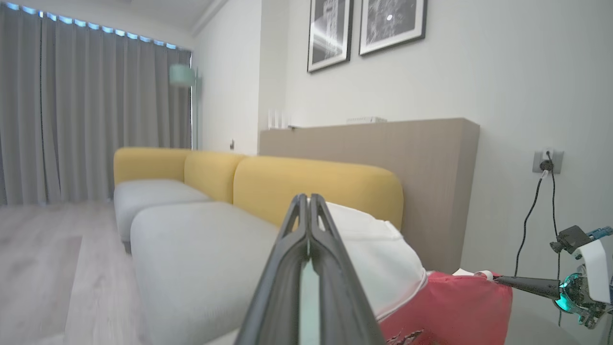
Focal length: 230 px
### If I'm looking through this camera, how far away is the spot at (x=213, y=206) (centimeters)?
140.6 centimeters.

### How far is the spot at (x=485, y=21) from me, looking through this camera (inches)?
39.7 inches.

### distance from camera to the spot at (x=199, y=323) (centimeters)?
52.7 centimeters.

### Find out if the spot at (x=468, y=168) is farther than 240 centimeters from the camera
No.

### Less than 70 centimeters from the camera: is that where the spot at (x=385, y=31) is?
No.

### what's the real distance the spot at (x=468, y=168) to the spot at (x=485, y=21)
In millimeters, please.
674 millimeters.

